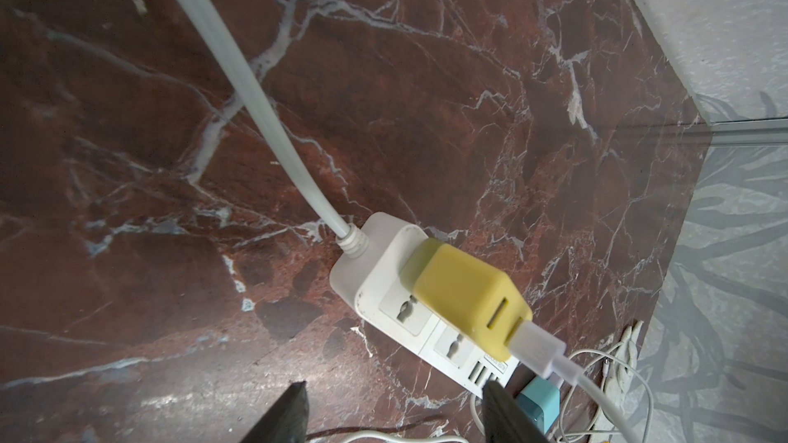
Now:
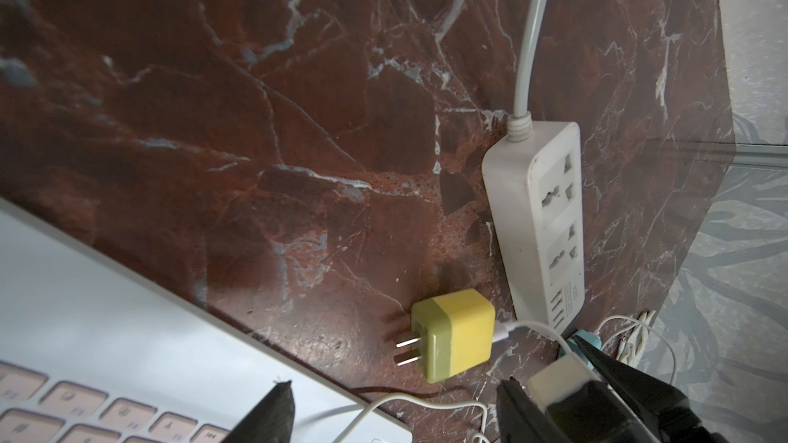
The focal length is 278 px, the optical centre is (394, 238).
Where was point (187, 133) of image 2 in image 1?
out of view
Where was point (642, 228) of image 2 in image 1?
[598, 251]
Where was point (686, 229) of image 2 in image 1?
[665, 228]
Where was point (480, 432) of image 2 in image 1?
out of view
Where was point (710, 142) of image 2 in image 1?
[672, 136]
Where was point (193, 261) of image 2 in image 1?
out of view
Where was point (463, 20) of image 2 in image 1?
[227, 147]
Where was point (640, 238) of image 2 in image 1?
[598, 261]
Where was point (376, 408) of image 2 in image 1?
out of view
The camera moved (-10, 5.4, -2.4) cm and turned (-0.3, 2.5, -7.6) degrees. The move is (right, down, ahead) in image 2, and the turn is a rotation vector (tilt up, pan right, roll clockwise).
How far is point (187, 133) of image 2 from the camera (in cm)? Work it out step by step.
In image 1: out of view, so can't triangulate
Depth ≈ 9.1 cm
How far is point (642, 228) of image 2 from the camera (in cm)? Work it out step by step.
In image 1: (598, 251)
Lens distortion: small
Without the rotation = (598, 251) rotated by (0.3, -2.5, 7.6) degrees = (577, 274)
Shift in x = 577 − 642 = -65 px
Pixels from centre = 577 − 394 = 183 px
Depth = (focal length × move right − pixels from centre × move ahead) ÷ shift = (278 × (-10) − 183 × (-2.4)) ÷ (-65) = (-2780 − (-439.2)) ÷ (-65) = -2340.8 ÷ (-65) = 36.0 cm
